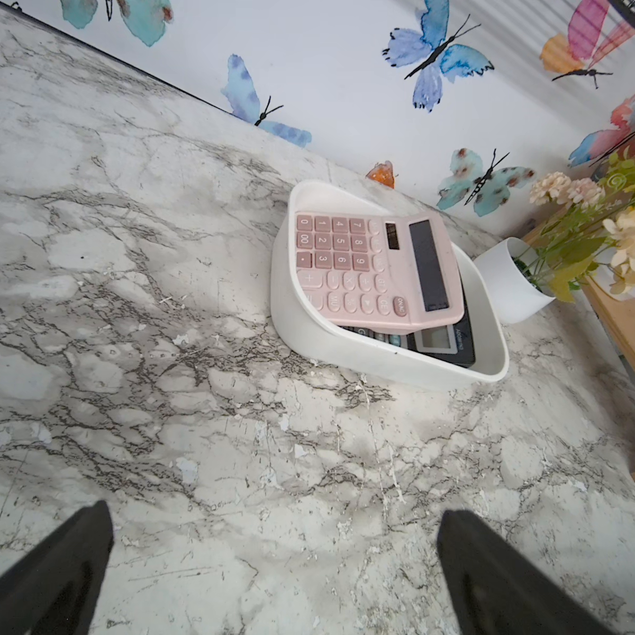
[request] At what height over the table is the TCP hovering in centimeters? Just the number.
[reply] 15.3
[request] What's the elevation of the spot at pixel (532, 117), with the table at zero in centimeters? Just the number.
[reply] 15.0
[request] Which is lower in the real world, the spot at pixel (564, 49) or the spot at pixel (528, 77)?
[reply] spot at pixel (528, 77)
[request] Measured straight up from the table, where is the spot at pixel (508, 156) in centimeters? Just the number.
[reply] 9.9
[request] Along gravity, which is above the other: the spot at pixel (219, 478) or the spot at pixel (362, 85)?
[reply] spot at pixel (362, 85)
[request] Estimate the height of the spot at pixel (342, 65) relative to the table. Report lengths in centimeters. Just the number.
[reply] 9.1
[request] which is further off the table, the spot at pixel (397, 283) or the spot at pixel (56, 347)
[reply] spot at pixel (397, 283)
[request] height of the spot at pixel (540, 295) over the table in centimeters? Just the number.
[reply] 6.6
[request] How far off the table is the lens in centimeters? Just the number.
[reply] 25.0
